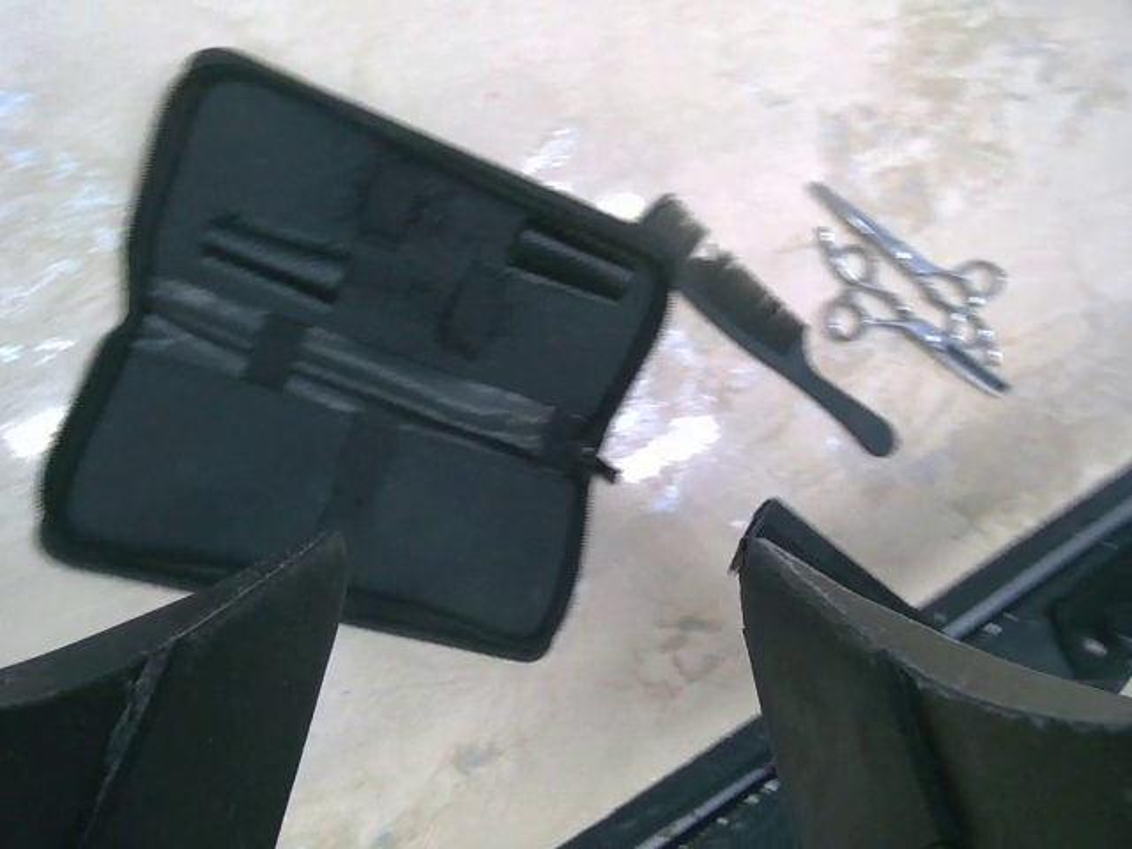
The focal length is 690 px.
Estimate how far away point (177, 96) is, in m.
0.256
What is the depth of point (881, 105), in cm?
39.5
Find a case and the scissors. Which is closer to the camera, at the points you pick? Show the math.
Case: at (382, 340), depth ≈ 30.8 cm
Scissors: at (980, 282), depth ≈ 42.6 cm
Compare the depths: 30.8 < 42.6
Answer: case
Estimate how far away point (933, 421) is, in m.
0.421
